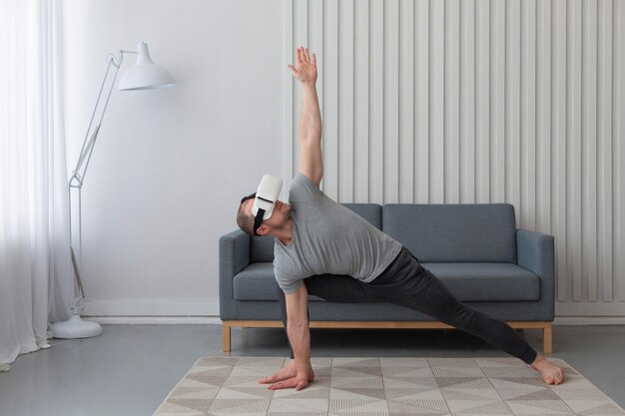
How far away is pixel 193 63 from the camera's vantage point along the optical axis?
4.95 meters

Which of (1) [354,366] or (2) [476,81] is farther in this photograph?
(2) [476,81]

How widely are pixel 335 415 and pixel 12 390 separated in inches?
56.8

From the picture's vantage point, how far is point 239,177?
4961 millimetres

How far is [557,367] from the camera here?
3439 mm

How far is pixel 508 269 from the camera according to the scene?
418cm

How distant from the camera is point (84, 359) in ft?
12.9

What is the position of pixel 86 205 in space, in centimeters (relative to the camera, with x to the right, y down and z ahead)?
(-144, -2, 499)

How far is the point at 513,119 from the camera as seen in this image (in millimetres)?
4883

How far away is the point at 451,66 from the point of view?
488 centimetres

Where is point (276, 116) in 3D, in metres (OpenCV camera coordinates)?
(-0.23, -0.58, 4.95)

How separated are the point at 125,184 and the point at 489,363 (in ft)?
8.35

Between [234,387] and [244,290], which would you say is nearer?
[234,387]

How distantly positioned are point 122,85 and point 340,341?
6.45 feet

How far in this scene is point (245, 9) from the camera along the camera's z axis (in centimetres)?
493

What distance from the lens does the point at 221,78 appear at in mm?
4957

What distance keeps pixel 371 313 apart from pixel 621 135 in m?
2.08

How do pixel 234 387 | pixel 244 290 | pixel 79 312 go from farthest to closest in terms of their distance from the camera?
pixel 79 312, pixel 244 290, pixel 234 387

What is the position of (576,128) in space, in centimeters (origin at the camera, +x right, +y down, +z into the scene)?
(164, -50, 487)

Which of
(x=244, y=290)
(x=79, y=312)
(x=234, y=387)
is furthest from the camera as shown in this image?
(x=79, y=312)

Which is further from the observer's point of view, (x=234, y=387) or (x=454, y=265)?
(x=454, y=265)

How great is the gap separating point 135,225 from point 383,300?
220 cm

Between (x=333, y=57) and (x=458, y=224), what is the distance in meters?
1.29
